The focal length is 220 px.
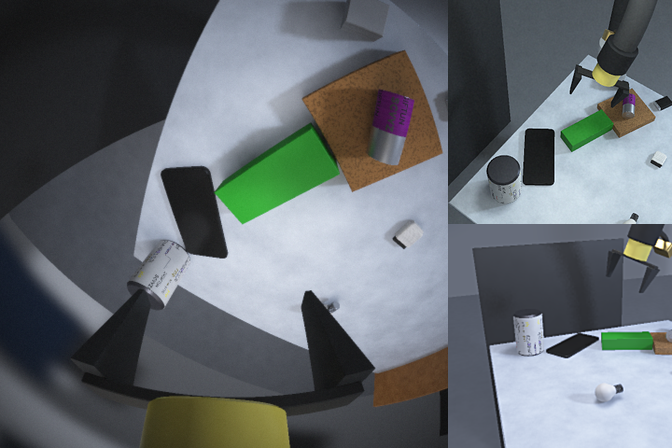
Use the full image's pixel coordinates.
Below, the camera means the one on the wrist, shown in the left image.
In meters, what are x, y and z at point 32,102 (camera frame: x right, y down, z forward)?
(-0.420, -0.258, 0.296)

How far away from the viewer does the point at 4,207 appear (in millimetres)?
359

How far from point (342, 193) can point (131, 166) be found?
1324 millimetres

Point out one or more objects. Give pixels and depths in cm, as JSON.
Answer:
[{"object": "phone", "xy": [195, 210], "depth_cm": 31.5}, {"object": "plug", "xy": [408, 234], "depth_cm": 21.1}, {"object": "box", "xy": [278, 175], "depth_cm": 21.3}, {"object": "can", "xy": [160, 272], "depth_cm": 33.7}, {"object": "battery", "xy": [389, 127], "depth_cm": 12.7}]

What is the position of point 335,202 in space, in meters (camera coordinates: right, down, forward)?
(0.134, -0.025, 0.240)

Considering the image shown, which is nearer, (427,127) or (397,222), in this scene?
(427,127)

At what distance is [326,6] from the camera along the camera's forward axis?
116 mm

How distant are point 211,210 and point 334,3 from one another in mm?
293

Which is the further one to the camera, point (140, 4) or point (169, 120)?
point (140, 4)

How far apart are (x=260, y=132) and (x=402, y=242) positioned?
230 millimetres

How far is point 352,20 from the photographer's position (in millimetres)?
99

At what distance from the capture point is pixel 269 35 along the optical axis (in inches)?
6.11

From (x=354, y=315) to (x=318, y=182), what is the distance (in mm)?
315

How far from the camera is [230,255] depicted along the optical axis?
1.183ft

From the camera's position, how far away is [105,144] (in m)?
0.665

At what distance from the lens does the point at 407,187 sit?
190 mm

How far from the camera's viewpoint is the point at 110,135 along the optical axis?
2.183 feet

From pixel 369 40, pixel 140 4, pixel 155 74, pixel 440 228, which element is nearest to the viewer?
pixel 369 40
